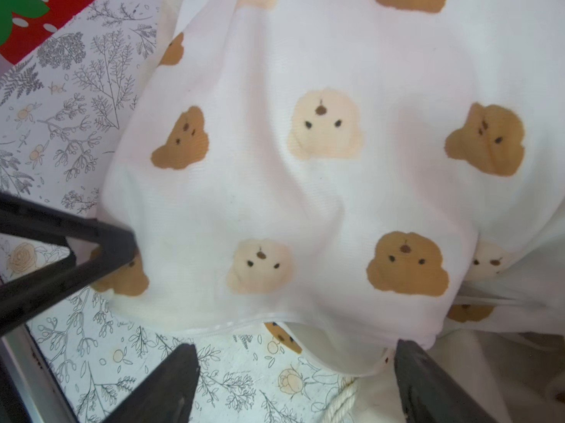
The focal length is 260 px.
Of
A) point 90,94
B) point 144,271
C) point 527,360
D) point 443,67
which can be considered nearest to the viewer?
point 443,67

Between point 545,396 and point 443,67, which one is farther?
point 545,396

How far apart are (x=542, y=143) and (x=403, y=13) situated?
0.080m

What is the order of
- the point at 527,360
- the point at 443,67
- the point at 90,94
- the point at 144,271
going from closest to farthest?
1. the point at 443,67
2. the point at 144,271
3. the point at 527,360
4. the point at 90,94

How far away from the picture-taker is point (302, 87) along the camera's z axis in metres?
0.117

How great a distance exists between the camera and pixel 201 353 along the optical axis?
0.212m

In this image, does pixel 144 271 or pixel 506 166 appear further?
pixel 144 271

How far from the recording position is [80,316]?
23.7 centimetres

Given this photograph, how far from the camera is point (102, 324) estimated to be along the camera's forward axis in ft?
0.759

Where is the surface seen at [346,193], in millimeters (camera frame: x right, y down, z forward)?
(30, -8, 120)

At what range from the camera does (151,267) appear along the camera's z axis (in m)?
0.136

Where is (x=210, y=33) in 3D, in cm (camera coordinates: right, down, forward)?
(-3.8, -8.8, 14.0)

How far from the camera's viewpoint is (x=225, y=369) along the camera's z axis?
20.6cm

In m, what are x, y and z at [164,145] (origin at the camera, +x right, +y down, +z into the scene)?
(-0.059, -0.031, 0.134)

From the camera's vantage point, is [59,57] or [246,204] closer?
[246,204]

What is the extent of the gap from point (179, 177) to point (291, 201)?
0.055 metres

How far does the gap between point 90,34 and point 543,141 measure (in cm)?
45.3

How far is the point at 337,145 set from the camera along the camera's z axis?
0.117 metres

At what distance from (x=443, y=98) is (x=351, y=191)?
54 mm

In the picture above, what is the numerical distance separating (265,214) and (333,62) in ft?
0.233

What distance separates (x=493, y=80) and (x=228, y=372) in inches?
9.33

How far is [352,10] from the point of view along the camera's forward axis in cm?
11.3

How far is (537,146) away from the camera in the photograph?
10.7cm
